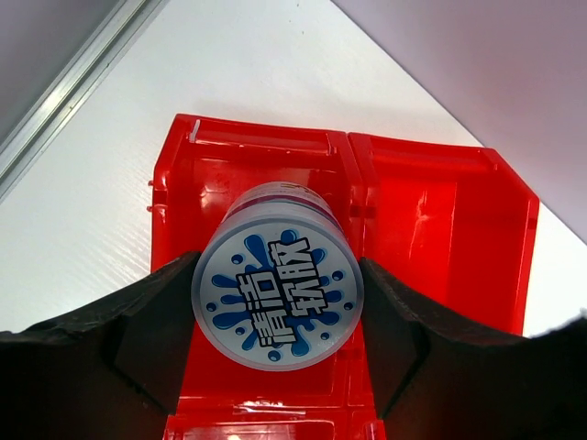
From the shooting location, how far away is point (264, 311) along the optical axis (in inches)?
5.20

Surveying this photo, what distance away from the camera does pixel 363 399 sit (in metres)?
0.224

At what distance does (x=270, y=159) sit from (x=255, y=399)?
0.156 metres

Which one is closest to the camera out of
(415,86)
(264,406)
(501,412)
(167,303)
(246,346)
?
(501,412)

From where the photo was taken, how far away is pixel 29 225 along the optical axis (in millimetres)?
260

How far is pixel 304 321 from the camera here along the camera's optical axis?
0.134 meters

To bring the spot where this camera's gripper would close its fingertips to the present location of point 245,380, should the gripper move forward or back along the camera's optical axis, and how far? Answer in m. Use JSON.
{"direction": "forward", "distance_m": 0.070}

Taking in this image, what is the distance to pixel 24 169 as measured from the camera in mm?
259

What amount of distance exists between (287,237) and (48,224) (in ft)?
0.736

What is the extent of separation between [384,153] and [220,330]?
0.175 m

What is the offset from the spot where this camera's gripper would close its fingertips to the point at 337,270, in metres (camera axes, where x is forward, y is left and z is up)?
(-0.020, -0.022, 0.000)

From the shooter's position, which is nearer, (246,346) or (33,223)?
(246,346)

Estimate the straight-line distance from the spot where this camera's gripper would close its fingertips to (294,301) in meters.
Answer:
0.022

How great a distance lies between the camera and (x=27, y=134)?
264 millimetres

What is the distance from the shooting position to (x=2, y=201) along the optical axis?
257 mm

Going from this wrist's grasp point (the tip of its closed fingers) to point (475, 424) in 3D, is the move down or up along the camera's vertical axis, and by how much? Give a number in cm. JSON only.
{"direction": "down", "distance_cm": 1.7}

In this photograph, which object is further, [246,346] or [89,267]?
[89,267]

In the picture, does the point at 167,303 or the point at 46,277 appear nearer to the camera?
the point at 167,303

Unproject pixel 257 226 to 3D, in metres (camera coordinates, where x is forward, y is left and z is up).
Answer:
(0.124, 0.012, -0.001)

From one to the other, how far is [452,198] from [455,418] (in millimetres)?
269

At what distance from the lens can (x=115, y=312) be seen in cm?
8.5

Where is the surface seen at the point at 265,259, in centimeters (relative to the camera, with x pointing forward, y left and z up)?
(12.7, 1.0, -1.3)

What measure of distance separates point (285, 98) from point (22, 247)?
22.5 centimetres

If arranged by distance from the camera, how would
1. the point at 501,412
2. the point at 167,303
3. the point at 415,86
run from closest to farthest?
1. the point at 501,412
2. the point at 167,303
3. the point at 415,86

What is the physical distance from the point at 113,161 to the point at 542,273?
37.9 cm

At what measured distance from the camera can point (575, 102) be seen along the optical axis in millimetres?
209

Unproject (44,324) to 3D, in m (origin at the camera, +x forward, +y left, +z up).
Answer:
(0.076, 0.053, -0.022)
